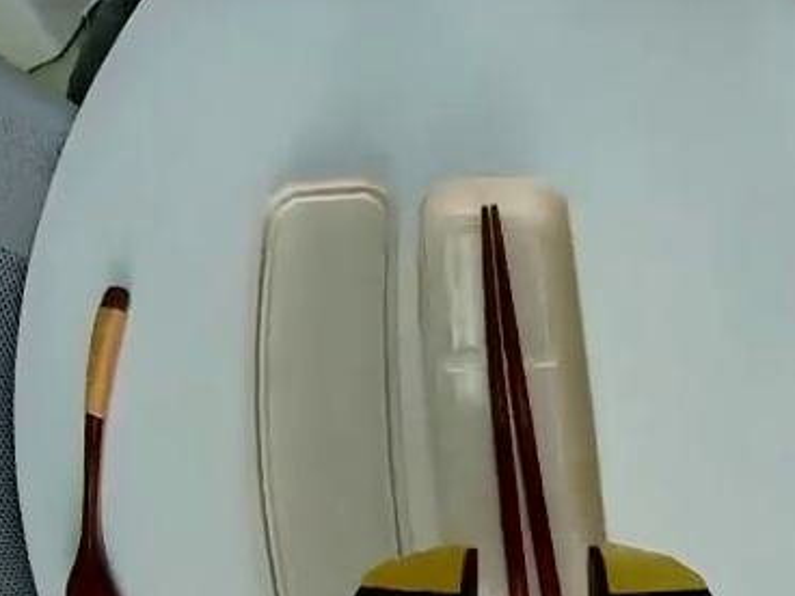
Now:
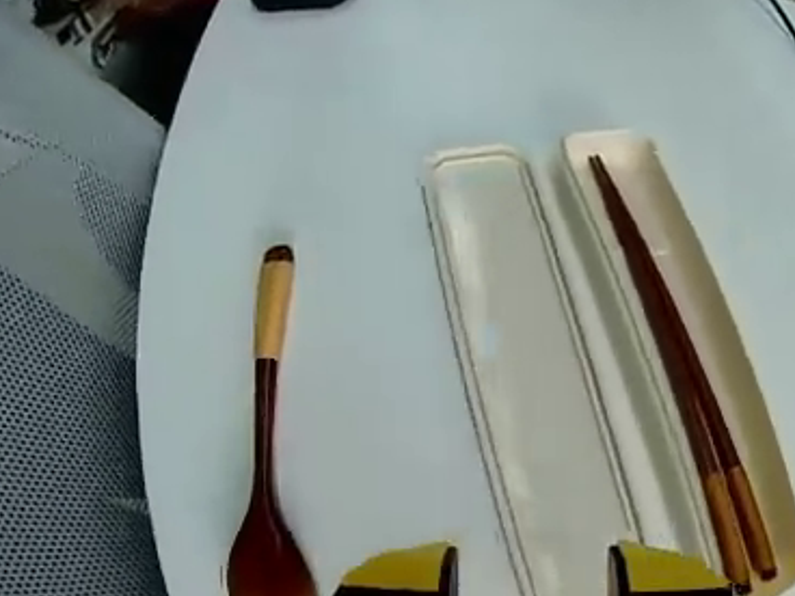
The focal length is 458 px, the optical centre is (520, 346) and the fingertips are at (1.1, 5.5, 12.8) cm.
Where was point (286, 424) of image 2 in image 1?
[109, 481]
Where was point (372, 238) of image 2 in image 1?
[199, 289]
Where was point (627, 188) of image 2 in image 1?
[522, 260]
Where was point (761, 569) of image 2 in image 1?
out of view
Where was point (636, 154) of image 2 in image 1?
[543, 214]
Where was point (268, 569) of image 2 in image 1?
out of view
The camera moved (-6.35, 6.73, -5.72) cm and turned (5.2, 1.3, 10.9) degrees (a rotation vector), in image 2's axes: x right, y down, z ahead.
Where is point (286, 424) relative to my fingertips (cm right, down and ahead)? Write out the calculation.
Match in image 1: (109, 481)
Lens distortion: too large to triangulate
Depth by eye: about 17.5 cm
Right of the camera: about -10.0 cm
Down from the camera: about 3.3 cm
From the fingertips = (right, down, depth) - fingertips = (-10.0, 3.3, 17.5) - (1.1, 5.5, 12.8) = (-11.1, -2.2, 4.7) cm
If I closed now, would that point be between the fingertips? no
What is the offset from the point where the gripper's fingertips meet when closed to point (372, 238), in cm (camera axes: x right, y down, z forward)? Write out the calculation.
Match in image 1: (199, 289)
Lens distortion: too large to triangulate
Depth by eye: about 20.6 cm
Right of the camera: about -7.0 cm
Down from the camera: about -5.1 cm
From the fingertips = (right, down, depth) - fingertips = (-7.0, -5.1, 20.6) - (1.1, 5.5, 12.8) = (-8.1, -10.6, 7.8) cm
If I closed now, would that point be between the fingertips? no
